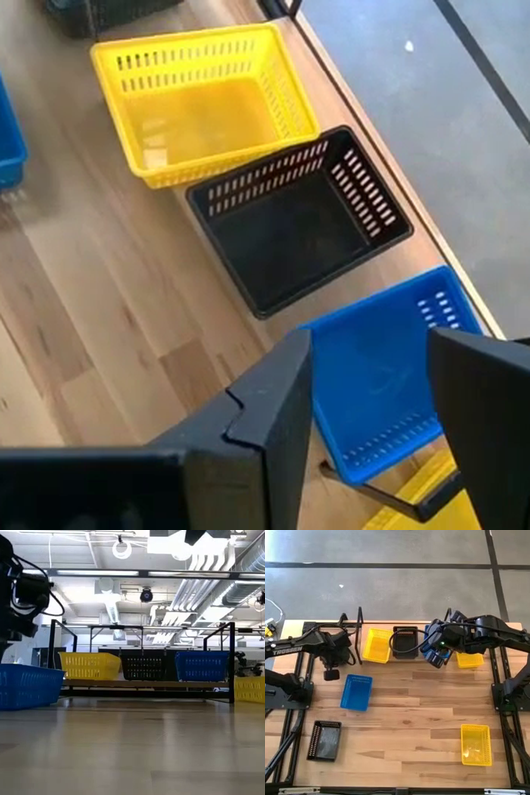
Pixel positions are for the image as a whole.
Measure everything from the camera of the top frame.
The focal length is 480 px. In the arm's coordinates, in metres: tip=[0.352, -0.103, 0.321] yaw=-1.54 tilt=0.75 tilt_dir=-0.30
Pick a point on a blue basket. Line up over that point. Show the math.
Blue basket: pixel (384, 367)
Spot straight below the gripper: (233, 410)
Error right in the image ≈ 0.129 m
Error up in the image ≈ 0.038 m
Image right, in the arm's axes = (cos(yaw), sin(yaw)) = (cos(-1.54), sin(-1.54)) = (0.031, -1.000)
Image up, in the arm's axes = (-sin(yaw), cos(yaw)) = (1.000, 0.031)
Move = error right × image right + error up × image up = 0.129 × (0.031, -1.000) + 0.038 × (1.000, 0.031) = (0.042, -0.128) m
Goal = tip + move = (0.352, -0.103) + (0.042, -0.128) = (0.394, -0.231) m
Length of the move = √(0.042² + (-0.128)²) = 0.135 m
Lined up to begin with (within 0.02 m)? 0.135 ≥ 0.02, so no
